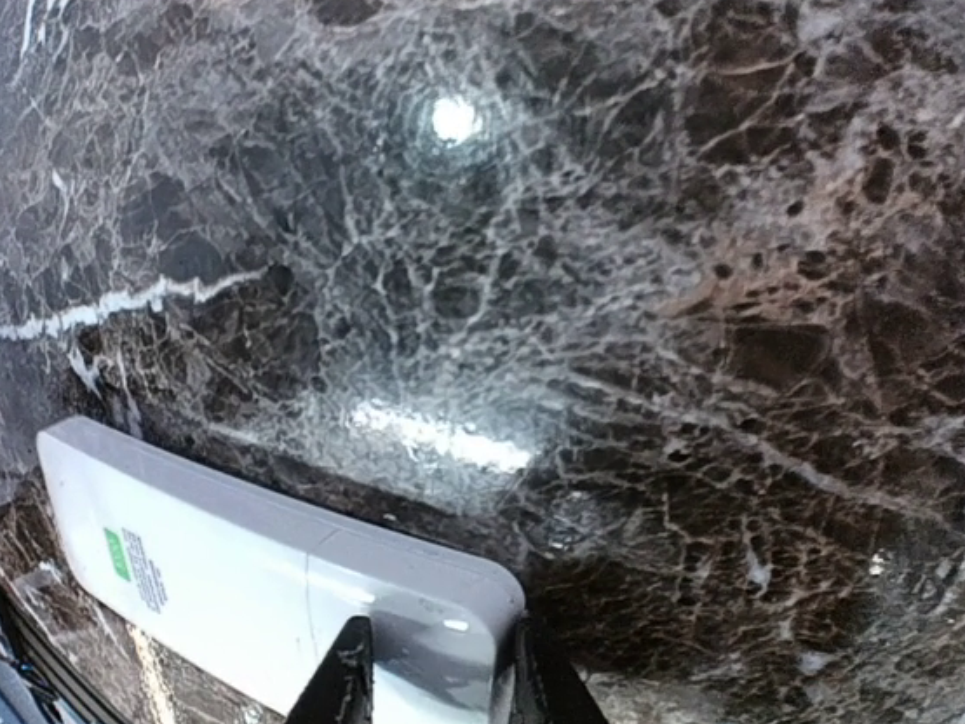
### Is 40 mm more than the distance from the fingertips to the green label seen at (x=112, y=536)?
No.

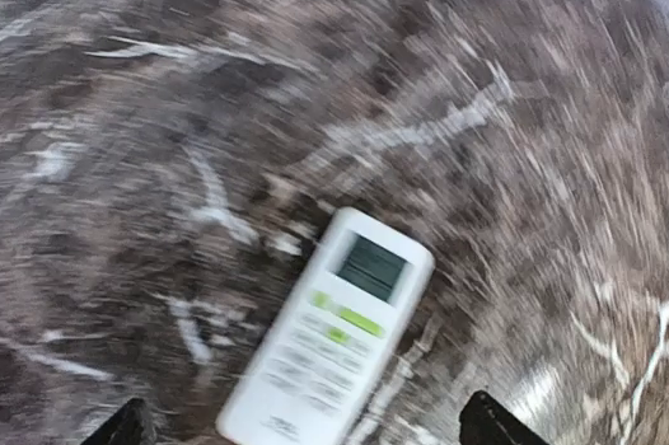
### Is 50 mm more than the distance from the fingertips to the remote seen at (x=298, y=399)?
No.

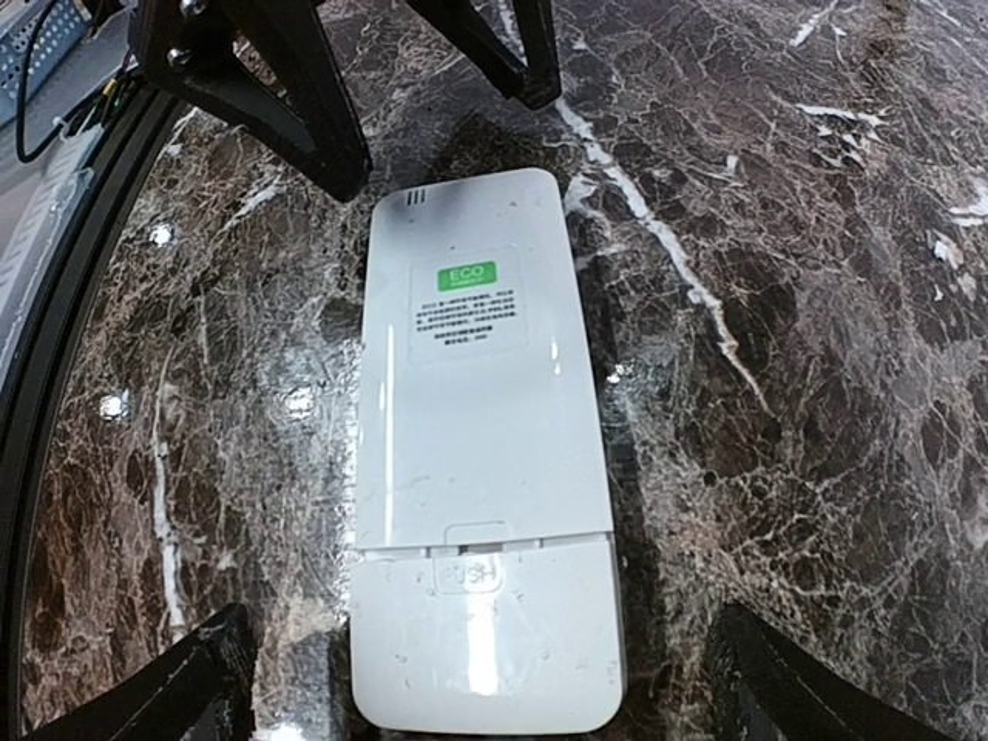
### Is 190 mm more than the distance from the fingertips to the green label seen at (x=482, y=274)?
Yes.

